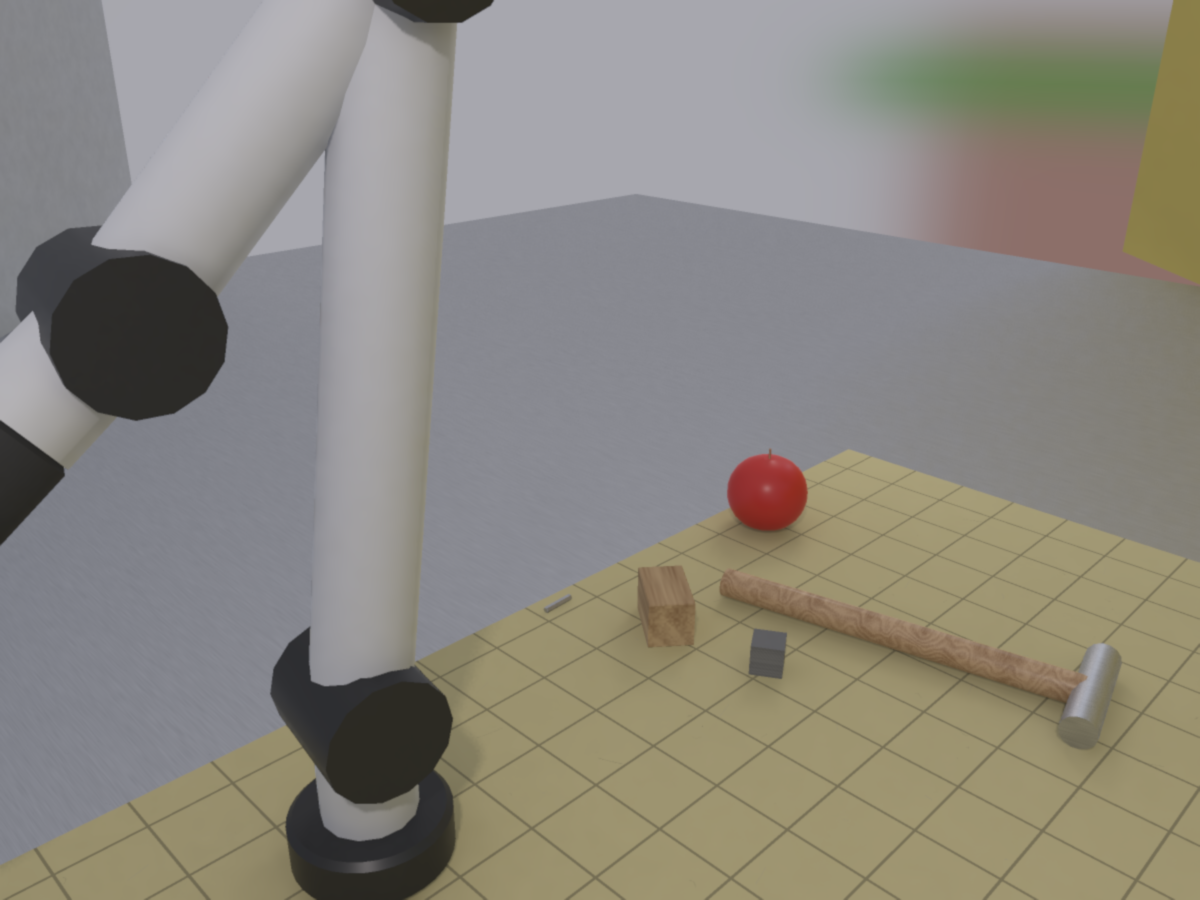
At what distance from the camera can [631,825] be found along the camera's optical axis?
26.48 inches

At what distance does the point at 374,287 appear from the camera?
504 mm

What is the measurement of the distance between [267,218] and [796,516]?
665mm

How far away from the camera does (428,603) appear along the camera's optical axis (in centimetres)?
220.8

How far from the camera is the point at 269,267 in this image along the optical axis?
504.4cm

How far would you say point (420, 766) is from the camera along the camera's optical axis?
0.60 m

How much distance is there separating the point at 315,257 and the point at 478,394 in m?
2.26

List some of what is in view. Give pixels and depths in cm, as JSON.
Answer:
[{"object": "block", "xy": [767, 653], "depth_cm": 81.5}]

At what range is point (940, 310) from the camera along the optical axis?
4399mm

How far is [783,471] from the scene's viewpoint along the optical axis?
1.02m

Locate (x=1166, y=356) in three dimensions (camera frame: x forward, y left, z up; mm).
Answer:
(3831, -2078, 343)

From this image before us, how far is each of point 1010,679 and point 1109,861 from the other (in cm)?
17.4

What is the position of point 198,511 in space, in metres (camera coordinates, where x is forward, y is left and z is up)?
(2.603, 1.000, -0.153)

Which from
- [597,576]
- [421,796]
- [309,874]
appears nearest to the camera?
[309,874]

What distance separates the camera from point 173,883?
0.63m

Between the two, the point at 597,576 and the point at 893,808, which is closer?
the point at 893,808

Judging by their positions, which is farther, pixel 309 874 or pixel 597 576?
pixel 597 576

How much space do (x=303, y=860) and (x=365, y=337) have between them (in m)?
0.31
